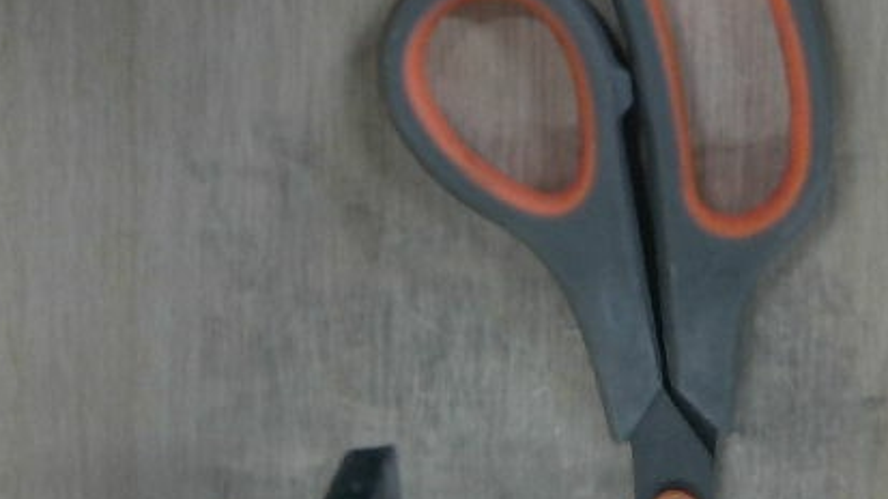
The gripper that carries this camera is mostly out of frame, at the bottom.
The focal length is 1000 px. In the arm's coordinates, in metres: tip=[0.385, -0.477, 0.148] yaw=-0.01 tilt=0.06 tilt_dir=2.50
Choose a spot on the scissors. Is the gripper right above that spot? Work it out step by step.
Scissors: at (643, 254)
Where the gripper would land: (661, 422)
Gap right in the picture ~ -0.002 m
Gap up in the picture ~ 0.031 m
Picture right, in the arm's axes = (cos(yaw), sin(yaw)) = (cos(-0.01), sin(-0.01)) = (1.000, -0.010)
Picture up, in the arm's axes = (-sin(yaw), cos(yaw)) = (0.010, 1.000)
Move = gap right * picture right + gap up * picture up = -0.002 * (1.000, -0.010) + 0.031 * (0.010, 1.000) = (-0.002, 0.031) m
New position = tip + move = (0.385, -0.477) + (-0.002, 0.031) = (0.383, -0.446) m
Length of the move = sqrt((-0.002)**2 + 0.031**2) = 0.031 m
Lined up (within 0.02 m)? 0.031 >= 0.02, so no
